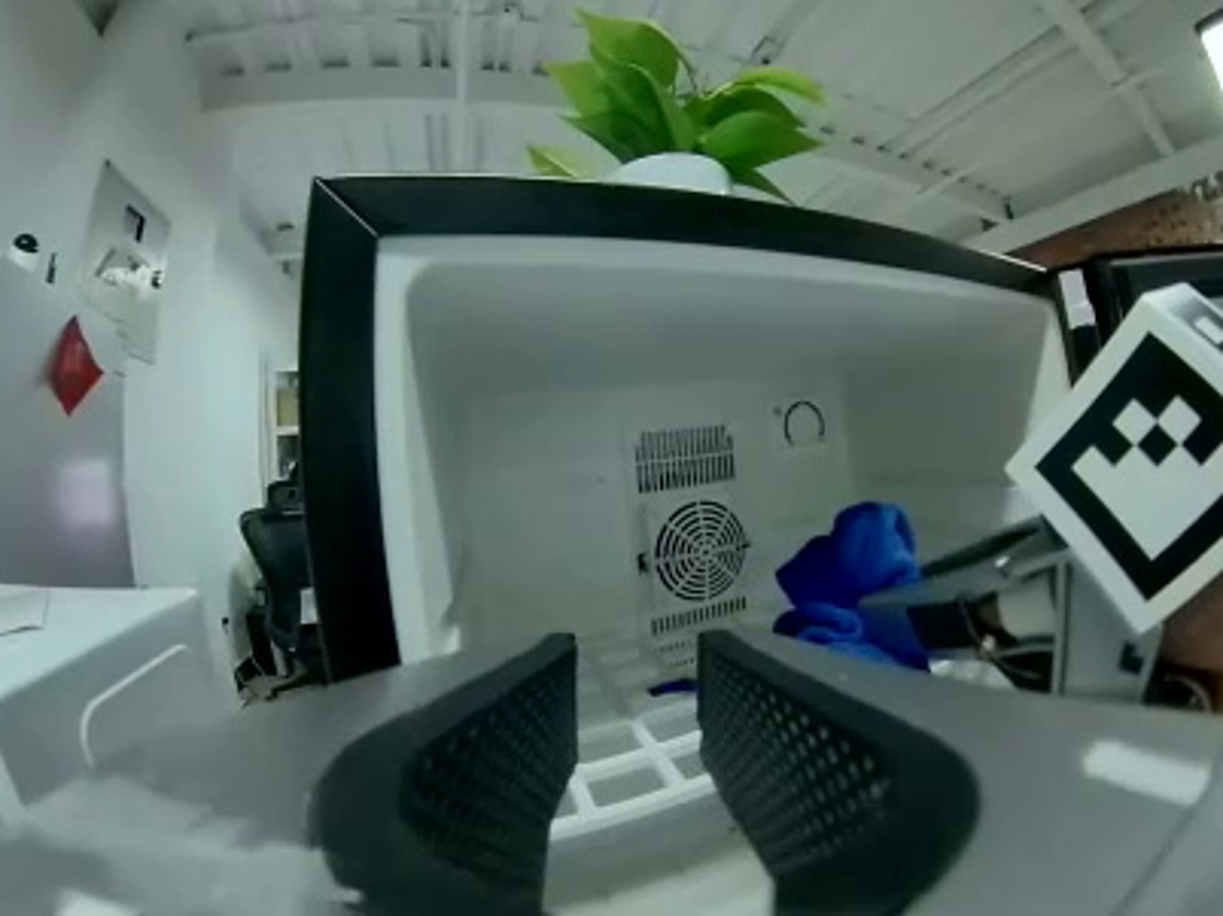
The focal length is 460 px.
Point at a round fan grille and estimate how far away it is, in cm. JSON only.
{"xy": [698, 543], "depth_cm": 34.9}
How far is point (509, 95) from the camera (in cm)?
192.5
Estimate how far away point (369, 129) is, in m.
2.14
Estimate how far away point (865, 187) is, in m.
3.02
